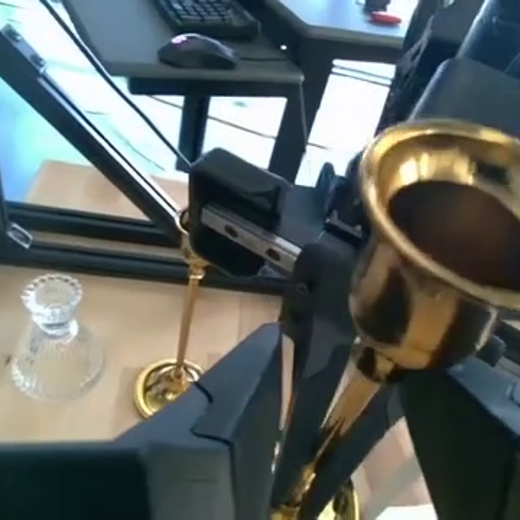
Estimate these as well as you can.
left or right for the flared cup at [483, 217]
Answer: right
